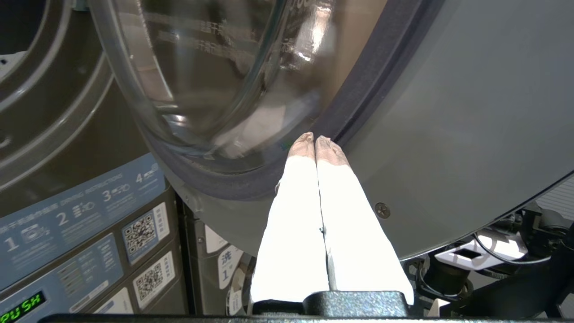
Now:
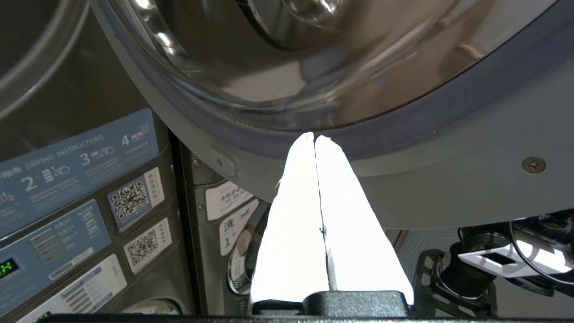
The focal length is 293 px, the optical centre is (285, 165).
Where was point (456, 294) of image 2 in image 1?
[439, 293]
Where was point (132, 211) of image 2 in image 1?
[142, 245]
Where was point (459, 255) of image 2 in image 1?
[435, 256]
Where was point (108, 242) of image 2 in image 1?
[120, 275]
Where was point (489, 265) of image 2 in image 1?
[460, 261]
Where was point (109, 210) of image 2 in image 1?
[123, 244]
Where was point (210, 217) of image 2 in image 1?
[209, 250]
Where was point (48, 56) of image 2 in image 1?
[85, 110]
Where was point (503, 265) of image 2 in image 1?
[472, 259]
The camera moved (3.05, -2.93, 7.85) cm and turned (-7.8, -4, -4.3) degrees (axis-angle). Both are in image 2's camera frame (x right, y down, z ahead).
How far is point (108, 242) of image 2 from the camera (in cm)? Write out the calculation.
Match in image 1: (120, 275)
Lens distortion: small
With the camera's turn undone = (120, 275) rotated by (7.8, 4, 4.3) degrees = (146, 218)
Shift in x = 146 - 108 = 38 px
Pixels from centre = 146 - 285 = -139 px
Depth = (focal length · move right - pixels from centre · move ahead) / shift = (293 · 3.05 - (-139) · 7.85) / 38 = (893.65 - (-1091.15)) / 38 = 1984.8 / 38 = 52.2 cm
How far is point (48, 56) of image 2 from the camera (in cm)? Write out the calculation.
Match in image 1: (85, 110)
Lens distortion: small
With the camera's turn undone = (85, 110) rotated by (7.8, 4, 4.3) degrees = (113, 57)
Shift in x = 113 - 48 = 65 px
Pixels from centre = 113 - 285 = -172 px
Depth = (focal length · move right - pixels from centre · move ahead) / shift = (293 · 3.05 - (-172) · 7.85) / 65 = (893.65 - (-1350.2)) / 65 = 2243.85 / 65 = 34.5 cm
